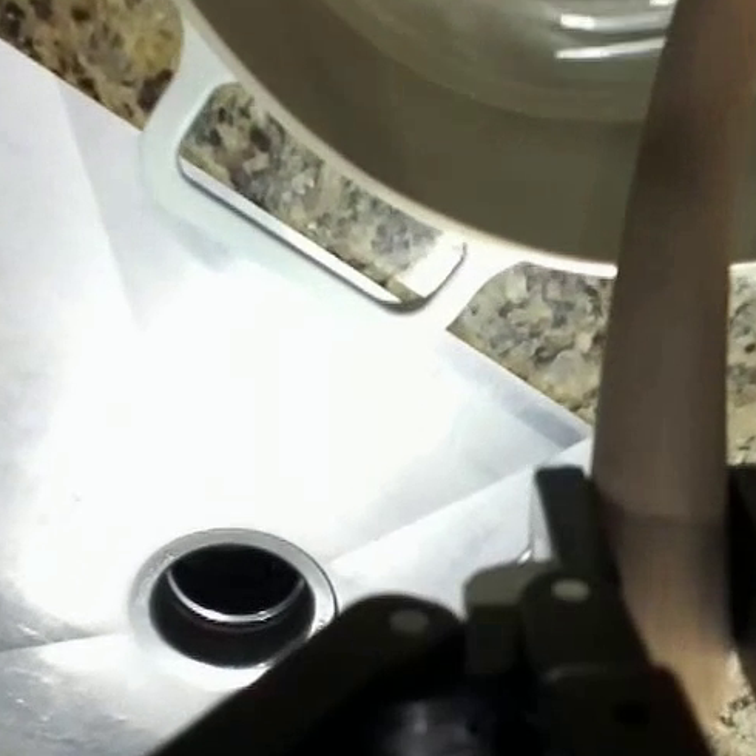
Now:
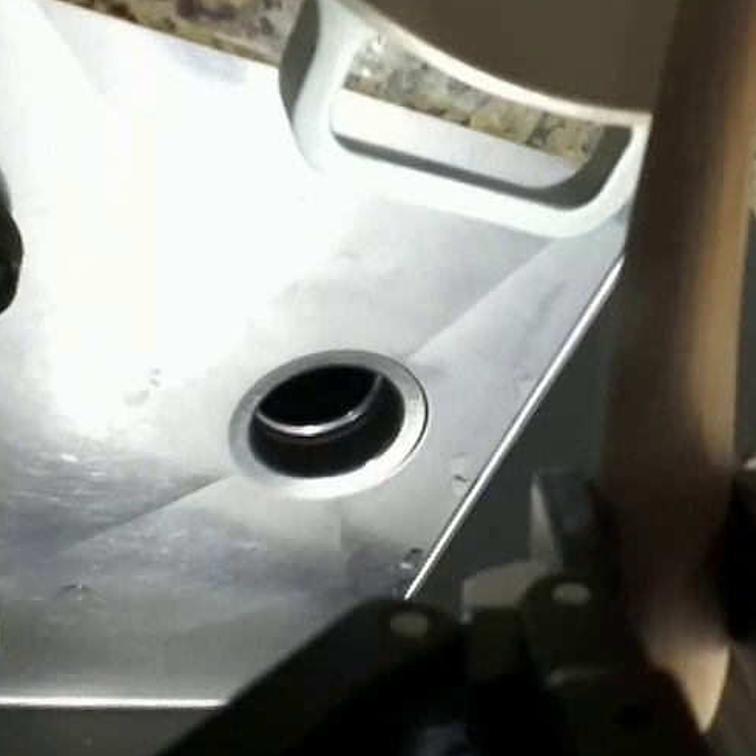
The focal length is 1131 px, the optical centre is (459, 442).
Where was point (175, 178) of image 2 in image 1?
[149, 316]
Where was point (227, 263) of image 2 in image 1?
[177, 412]
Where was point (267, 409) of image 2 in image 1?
[178, 576]
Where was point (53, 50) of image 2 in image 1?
[72, 169]
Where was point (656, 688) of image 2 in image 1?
on the gripper
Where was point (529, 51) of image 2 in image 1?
[396, 159]
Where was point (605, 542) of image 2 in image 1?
on the gripper
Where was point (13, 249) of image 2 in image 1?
out of view
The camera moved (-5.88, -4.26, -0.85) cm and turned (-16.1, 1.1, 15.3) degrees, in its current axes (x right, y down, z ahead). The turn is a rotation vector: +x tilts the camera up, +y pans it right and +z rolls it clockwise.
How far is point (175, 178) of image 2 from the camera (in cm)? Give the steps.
Match in image 1: (149, 316)
Lens distortion: small
Corrected for the turn = (149, 316) rotated by (16.1, -1.1, -15.3) degrees = (37, 76)
Parallax in x = 37 − 175 = -138 px
Pixels from centre = 37 − 459 = -422 px
Depth = (focal length × move right − pixels from centre × move ahead) ÷ parallax = (1131 × (-5.88) − (-422) × (-0.85)) ÷ (-138) = (-6650.28 − 358.7) ÷ (-138) = -7008.98 ÷ (-138) = 50.8 cm
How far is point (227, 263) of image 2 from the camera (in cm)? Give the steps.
Match in image 1: (177, 412)
Lens distortion: small
Corrected for the turn = (177, 412) rotated by (16.1, -1.1, -15.3) degrees = (101, 170)
Parallax in x = 101 − 227 = -126 px
Pixels from centre = 101 − 459 = -358 px
Depth = (focal length × move right − pixels from centre × move ahead) ÷ parallax = (1131 × (-5.88) − (-358) × (-0.85)) ÷ (-126) = (-6650.28 − 304.3) ÷ (-126) = -6954.58 ÷ (-126) = 55.2 cm
